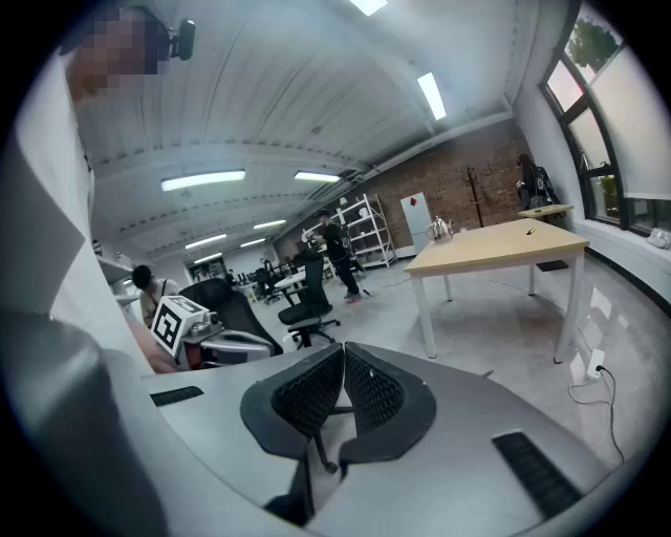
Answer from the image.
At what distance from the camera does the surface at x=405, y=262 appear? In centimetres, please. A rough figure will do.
383
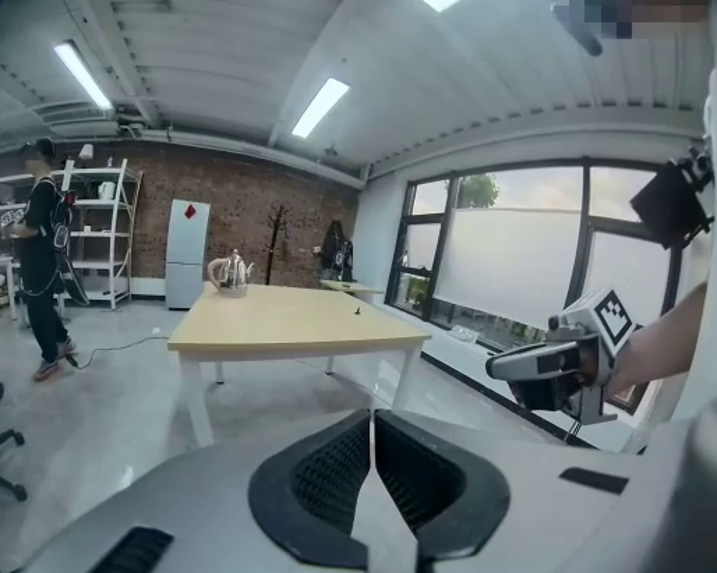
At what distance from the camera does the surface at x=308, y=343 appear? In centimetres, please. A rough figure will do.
63
